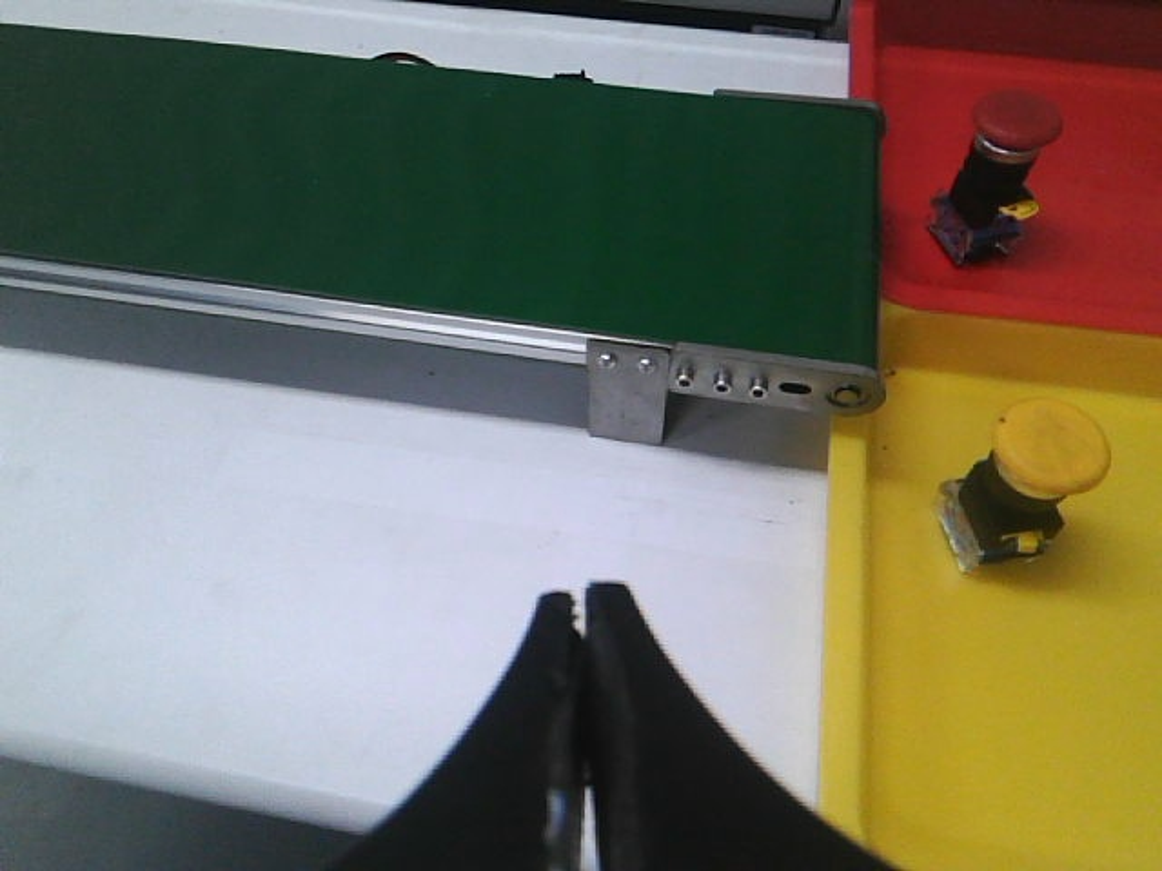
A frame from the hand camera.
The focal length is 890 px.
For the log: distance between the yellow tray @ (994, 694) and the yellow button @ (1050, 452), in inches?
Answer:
3.8 in.
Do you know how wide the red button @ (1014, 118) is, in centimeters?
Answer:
3.7 cm.
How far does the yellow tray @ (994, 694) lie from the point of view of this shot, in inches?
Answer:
13.2 in.
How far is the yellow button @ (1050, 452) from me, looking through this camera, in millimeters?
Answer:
304 mm.
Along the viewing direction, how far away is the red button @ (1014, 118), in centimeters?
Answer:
39.6 cm.
